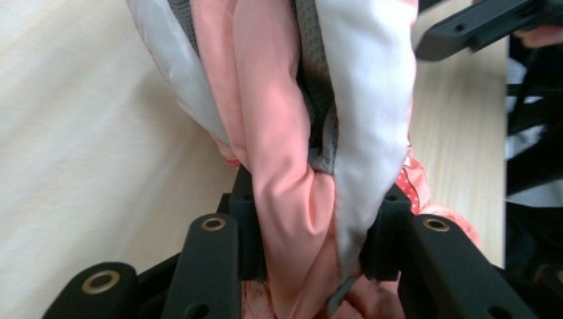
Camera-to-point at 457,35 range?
around 10 cm
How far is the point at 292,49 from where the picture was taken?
around 7 cm
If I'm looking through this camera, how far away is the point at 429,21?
around 27 cm
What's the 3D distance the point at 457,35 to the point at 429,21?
around 20 cm
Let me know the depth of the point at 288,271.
around 8 cm
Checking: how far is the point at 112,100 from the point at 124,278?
around 11 cm
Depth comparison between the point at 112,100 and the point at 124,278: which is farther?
the point at 112,100
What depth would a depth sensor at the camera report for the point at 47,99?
around 13 cm
